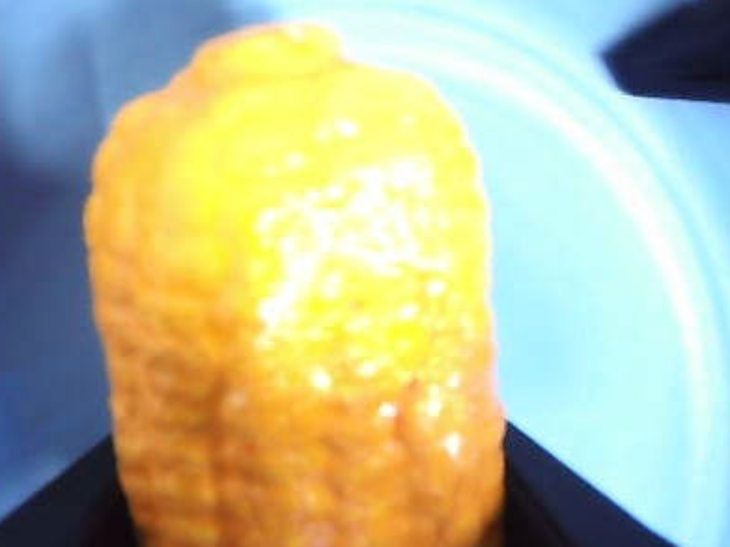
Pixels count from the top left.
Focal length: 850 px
[request] So how far away from us is the plate at (678,299) in this picture, in cm?
[reply] around 19.9 cm
[request] Report the depth value at the corn at (295,355). I need it in cm.
[reply] around 8.2 cm
[request] how far is it the point at (618,409) to the plate at (678,299)
I need it in cm.
[reply] around 2.9 cm
[request] Using depth, how far is the point at (275,180) from the corn at (295,355), in cm?
[reply] around 1.7 cm
[request] How far is the point at (695,239) from me, looking through this camera, in cm?
[reply] around 19.8 cm
[request] Identify whichever of the point at (618,409) and the point at (14,210) lies farther from the camera.
[reply] the point at (618,409)
